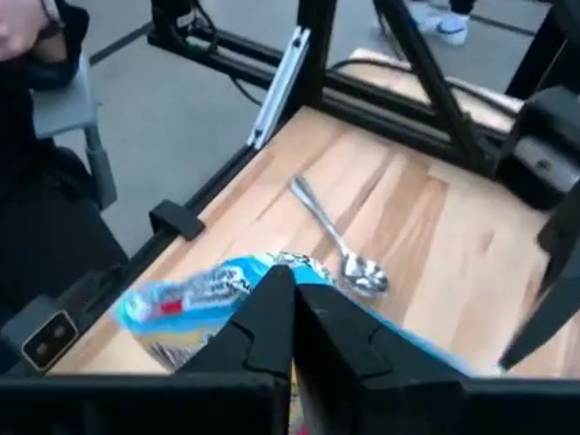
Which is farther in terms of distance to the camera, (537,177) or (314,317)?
(537,177)

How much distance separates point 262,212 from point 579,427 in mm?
454

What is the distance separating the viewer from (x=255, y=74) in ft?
2.057

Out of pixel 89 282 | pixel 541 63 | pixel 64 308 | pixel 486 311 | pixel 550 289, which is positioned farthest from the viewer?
pixel 541 63

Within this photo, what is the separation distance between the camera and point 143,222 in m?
1.530

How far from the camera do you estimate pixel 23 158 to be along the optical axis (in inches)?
29.07

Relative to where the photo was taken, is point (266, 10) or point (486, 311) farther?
point (266, 10)

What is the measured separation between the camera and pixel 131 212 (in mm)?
1559

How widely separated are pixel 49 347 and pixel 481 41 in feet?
8.769

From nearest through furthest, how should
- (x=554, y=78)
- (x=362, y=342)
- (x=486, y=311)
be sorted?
(x=362, y=342) → (x=486, y=311) → (x=554, y=78)

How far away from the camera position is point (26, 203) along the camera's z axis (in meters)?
0.740

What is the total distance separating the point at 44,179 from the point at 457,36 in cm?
235.8

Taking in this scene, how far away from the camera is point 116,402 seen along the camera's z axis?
0.033 metres

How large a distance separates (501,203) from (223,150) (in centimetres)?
139.5

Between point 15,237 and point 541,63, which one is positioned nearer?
point 15,237

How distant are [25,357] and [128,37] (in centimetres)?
236.9

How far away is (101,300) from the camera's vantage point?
0.403 m

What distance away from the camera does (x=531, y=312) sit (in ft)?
0.555

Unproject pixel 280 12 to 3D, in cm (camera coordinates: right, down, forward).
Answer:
(-6.0, -121.3, 259.8)

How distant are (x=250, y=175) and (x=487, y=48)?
2.362 m

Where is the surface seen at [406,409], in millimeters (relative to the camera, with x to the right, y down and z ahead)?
(12, 20, 47)

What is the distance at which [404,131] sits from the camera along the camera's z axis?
1.871ft

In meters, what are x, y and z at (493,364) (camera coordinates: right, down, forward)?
(0.175, 0.128, 0.401)
